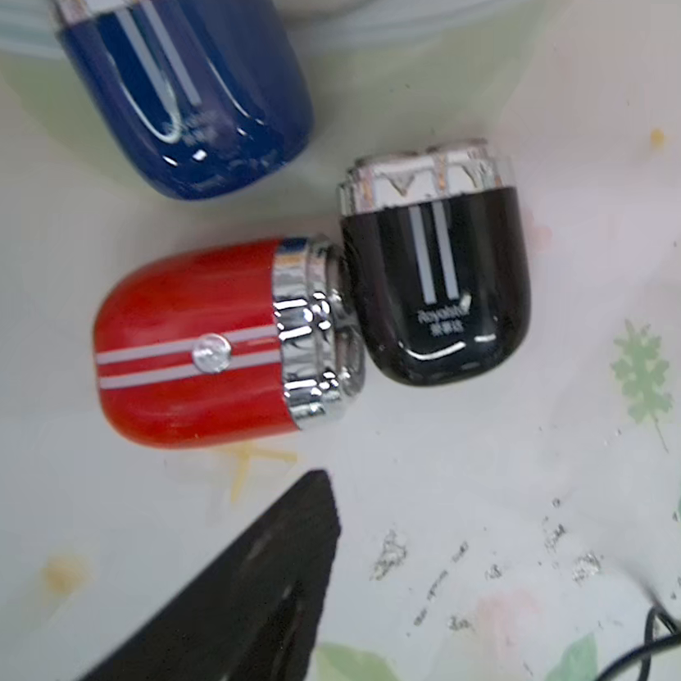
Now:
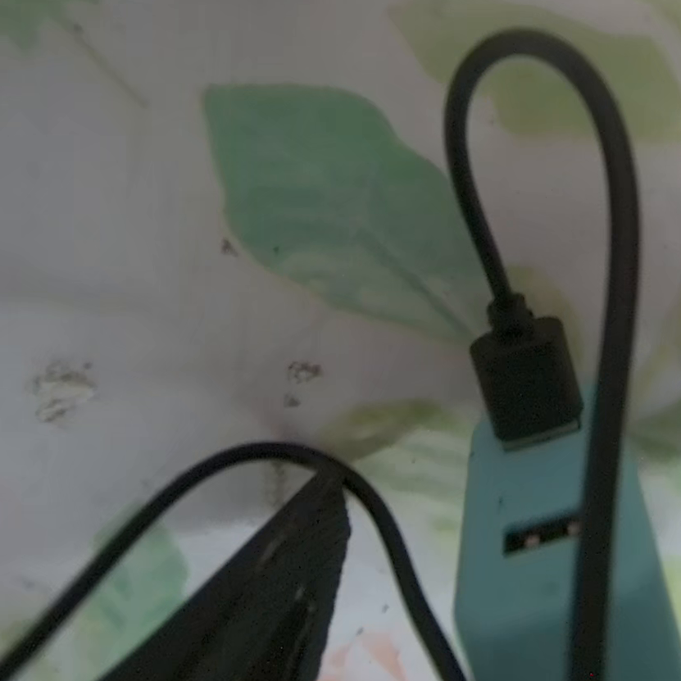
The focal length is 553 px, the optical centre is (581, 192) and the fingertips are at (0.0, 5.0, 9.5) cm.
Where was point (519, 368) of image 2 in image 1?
out of view
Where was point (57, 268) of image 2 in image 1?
[610, 510]
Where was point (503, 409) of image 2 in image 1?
out of view
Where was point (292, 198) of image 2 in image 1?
out of view
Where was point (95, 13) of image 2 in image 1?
[664, 416]
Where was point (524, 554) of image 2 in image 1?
out of view
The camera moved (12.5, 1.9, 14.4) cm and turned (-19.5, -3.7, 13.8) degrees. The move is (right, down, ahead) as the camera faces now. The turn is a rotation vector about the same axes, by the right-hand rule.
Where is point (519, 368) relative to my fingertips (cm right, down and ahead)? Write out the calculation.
Match in image 1: out of view, so can't triangulate
Estimated depth ≈ 9.2 cm
Right of the camera ≈ -1.0 cm
Down from the camera ≈ 2.7 cm
From the fingertips = (right, down, depth) - fingertips = (-1.0, 2.7, 9.2) - (0.0, 5.0, 9.5) = (-1.0, -2.3, -0.3) cm
If I closed now, would that point be between the fingertips? no
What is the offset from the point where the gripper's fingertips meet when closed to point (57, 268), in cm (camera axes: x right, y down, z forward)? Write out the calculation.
Match in image 1: (610, 510)
Lens distortion: small
With the camera's turn undone = (610, 510) rotated by (19.5, 3.7, -13.8) degrees = (686, 279)
Shift in x = 686 - 57 = 629 px
Pixels from centre = 686 - 581 = 105 px
Depth = (focal length * move right - pixels from centre * move ahead) / shift = (553 * 12.5 - 105 * 14.4) / 629 = (6912.5 - 1512) / 629 = 5400.5 / 629 = 8.6 cm
Right of the camera = (x - centre x) * depth / focal length = (57 - 581) * 8.6 / 553 = -8.1 cm
Down from the camera = (y - centre y) * depth / focal length = (268 - 192) * 8.6 / 553 = 1.2 cm
From the fingertips = (right, down, depth) - fingertips = (-8.1, 1.2, 8.6) - (0.0, 5.0, 9.5) = (-8.1, -3.8, -0.9) cm
If I closed now, would that point be between the fingertips? no
